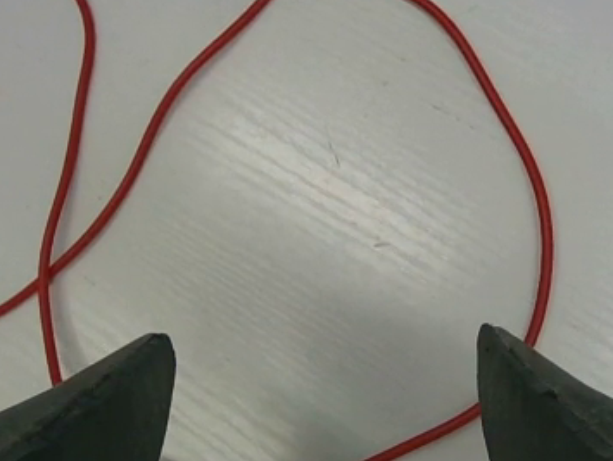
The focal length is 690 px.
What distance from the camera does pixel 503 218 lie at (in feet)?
0.641

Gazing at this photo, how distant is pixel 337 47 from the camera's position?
0.714ft

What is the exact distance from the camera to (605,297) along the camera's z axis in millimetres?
185

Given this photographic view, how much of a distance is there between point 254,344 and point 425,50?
104 mm

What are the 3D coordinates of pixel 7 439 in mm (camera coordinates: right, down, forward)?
(-38, 27, 89)

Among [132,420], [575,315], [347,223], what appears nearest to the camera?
[132,420]

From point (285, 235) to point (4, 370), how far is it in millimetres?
104

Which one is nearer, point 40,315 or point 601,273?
point 601,273

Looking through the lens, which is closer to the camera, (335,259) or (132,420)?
(132,420)

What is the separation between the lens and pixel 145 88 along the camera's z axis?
0.232 metres

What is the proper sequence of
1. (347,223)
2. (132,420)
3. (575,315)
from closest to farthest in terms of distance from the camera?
(132,420) → (575,315) → (347,223)

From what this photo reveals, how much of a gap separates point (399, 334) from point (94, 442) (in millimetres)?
111

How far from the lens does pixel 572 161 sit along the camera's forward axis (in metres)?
0.193

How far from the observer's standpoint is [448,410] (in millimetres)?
190

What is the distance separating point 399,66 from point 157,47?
8.2cm

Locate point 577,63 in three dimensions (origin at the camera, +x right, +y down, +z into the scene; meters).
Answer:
(0.080, -0.049, 0.198)

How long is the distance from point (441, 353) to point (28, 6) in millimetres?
187

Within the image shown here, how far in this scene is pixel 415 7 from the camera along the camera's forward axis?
214 mm

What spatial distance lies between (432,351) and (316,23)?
109 mm

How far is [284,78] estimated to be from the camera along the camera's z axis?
22.0 centimetres

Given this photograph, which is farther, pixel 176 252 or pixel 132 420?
pixel 176 252

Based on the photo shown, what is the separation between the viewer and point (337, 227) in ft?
0.680

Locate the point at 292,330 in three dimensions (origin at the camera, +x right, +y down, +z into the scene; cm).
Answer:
(-0.4, 3.0, 20.5)
